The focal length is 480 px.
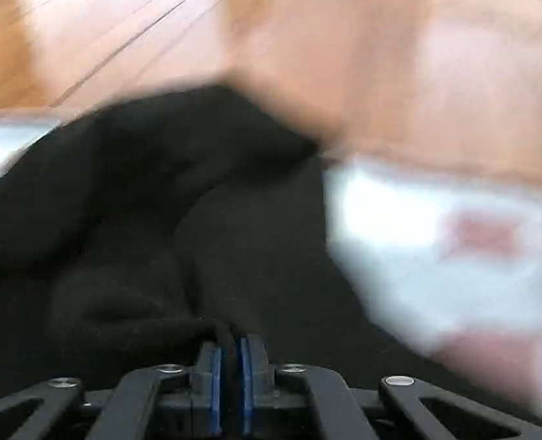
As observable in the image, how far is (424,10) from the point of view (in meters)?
0.809

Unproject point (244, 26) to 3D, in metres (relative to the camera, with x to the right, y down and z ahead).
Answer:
(-0.035, -0.293, 0.696)

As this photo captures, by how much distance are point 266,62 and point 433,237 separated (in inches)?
13.60

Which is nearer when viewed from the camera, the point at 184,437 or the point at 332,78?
the point at 184,437

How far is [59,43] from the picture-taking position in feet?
2.207

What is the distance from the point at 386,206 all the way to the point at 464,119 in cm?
20.2

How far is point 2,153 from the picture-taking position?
0.442 meters

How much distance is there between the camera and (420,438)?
69 mm

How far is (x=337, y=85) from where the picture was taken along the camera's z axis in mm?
553

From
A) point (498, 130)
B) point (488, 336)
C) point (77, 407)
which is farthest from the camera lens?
point (498, 130)

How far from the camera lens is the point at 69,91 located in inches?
21.49

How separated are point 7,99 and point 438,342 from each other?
1.833ft

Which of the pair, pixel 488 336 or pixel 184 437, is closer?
pixel 184 437

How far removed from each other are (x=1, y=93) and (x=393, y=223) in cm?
51.1

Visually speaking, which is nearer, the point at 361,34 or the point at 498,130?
the point at 498,130

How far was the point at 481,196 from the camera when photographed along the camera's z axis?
1.304 feet

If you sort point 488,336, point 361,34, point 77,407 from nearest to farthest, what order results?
point 77,407 < point 488,336 < point 361,34

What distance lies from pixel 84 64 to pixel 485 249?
1.789ft

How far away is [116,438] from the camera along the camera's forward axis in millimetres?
66

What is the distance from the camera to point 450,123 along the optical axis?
497mm

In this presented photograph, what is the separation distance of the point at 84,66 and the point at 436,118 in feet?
1.493

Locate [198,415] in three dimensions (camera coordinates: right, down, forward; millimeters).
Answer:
(-14, 38, 88)

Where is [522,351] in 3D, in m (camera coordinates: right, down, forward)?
(0.165, 0.083, 0.277)
